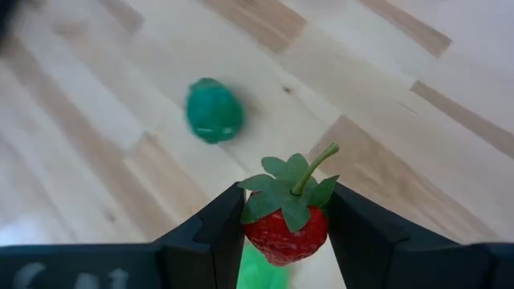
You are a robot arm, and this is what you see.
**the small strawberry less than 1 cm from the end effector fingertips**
nope

